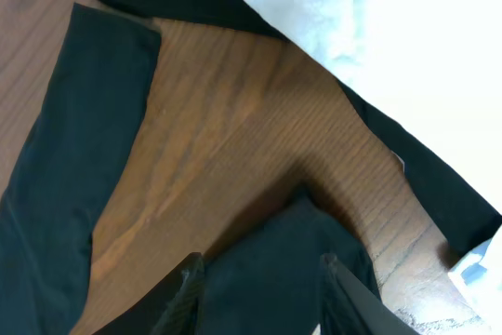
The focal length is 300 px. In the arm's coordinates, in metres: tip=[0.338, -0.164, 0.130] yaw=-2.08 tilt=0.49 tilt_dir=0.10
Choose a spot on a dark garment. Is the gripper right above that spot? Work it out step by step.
Dark garment: pixel (27, 285)
Spot straight below the gripper: (315, 208)
Error right in the image ≈ -0.307 m
Error up in the image ≈ -0.102 m
Image right, in the arm's axes = (cos(yaw), sin(yaw)) = (cos(-2.08), sin(-2.08)) = (-0.487, -0.873)
Image up, in the arm's axes = (-sin(yaw), cos(yaw)) = (0.873, -0.487)
Move = error right × image right + error up × image up = -0.307 × (-0.487, -0.873) + (-0.102) × (0.873, -0.487) = (0.060, 0.318) m
Goal = tip + move = (0.338, -0.164) + (0.060, 0.318) = (0.398, 0.154) m
Length of the move = √(0.060² + 0.318²) = 0.324 m
Lined up (within 0.02 m)? 0.324 ≥ 0.02, so no
